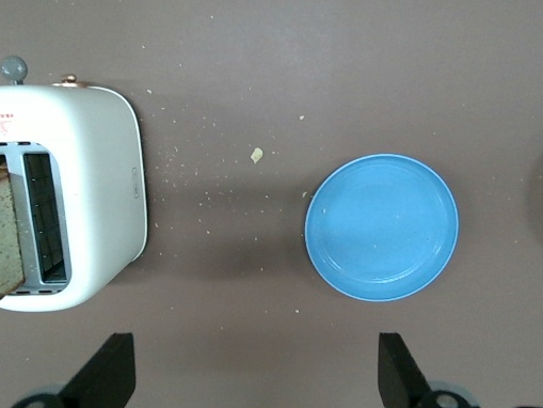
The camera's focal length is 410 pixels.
- Poking the white toaster so it moves toward the image's vertical centre line: right or left side?
= left
- When laying out callouts, which side of the white toaster, right or left, is nearer the gripper?
= right
- Pushed sideways the short way to the frame's border, which border does the blue plate at [381, 226] hit, left or right?
= right
